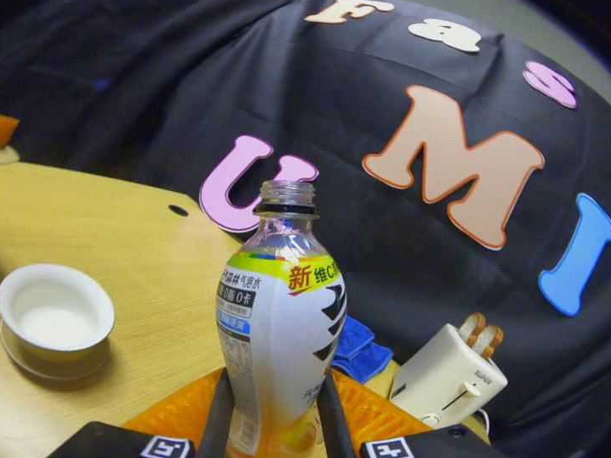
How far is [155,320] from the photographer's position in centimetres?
23.6

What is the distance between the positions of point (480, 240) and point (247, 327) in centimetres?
54.9

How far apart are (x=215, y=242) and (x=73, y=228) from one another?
1.045 feet

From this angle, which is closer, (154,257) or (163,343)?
(163,343)

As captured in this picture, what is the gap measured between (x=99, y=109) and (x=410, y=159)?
1.021 meters

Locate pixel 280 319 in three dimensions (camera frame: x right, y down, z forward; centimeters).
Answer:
(-0.8, 3.4, 8.4)

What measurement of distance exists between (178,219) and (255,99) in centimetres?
49.8

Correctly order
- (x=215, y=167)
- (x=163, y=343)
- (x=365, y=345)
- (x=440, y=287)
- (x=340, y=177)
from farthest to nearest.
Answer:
(x=215, y=167), (x=340, y=177), (x=440, y=287), (x=365, y=345), (x=163, y=343)

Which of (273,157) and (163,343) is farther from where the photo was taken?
(273,157)

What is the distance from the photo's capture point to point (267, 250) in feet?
0.315

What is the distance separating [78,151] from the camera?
68.3cm

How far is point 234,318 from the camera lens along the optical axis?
0.086 m

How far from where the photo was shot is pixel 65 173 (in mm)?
511

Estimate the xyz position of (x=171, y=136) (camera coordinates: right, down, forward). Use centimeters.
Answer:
(-43.7, -36.8, 77.3)

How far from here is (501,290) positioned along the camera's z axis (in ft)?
1.426

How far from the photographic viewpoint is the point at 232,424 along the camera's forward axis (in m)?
0.099

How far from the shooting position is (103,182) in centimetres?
58.5

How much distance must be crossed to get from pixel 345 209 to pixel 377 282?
0.201m

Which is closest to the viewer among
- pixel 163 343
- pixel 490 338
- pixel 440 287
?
pixel 163 343

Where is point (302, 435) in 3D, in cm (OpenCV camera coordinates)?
(0.2, 11.6, 9.6)

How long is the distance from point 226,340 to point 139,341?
176 mm

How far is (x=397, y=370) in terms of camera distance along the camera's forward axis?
42.3 centimetres

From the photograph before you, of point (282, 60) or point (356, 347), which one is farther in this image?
point (282, 60)
